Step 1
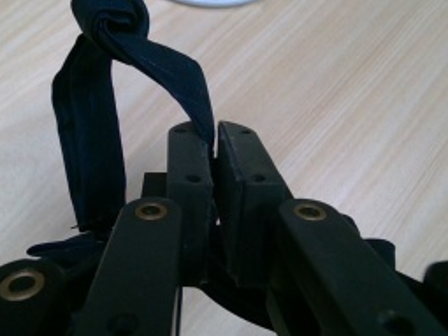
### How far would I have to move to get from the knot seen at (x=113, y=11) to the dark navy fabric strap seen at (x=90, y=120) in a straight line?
About 3.7cm.

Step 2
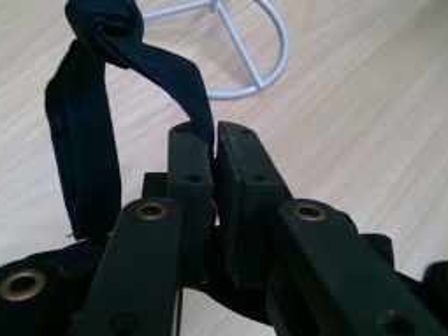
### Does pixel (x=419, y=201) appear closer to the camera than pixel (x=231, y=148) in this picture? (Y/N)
N.

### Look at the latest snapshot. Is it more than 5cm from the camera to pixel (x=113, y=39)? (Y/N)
Y.

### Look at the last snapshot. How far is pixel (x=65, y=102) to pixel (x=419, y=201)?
About 26.5cm.

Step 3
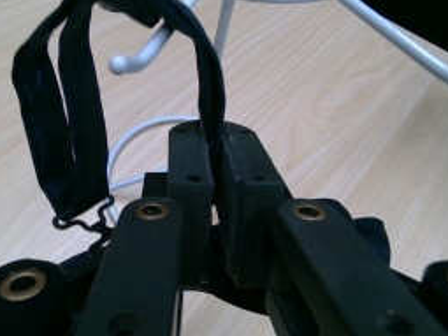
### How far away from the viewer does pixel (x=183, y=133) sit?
About 11.2cm.

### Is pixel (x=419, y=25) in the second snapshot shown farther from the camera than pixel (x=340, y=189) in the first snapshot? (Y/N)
Y.

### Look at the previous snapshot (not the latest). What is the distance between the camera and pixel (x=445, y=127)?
About 33.3cm.

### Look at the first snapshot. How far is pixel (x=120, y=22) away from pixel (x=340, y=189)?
About 16.1cm.

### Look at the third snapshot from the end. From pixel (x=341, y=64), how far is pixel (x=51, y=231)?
About 19.8cm.

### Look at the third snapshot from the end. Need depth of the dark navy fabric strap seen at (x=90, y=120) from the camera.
About 12.0cm.

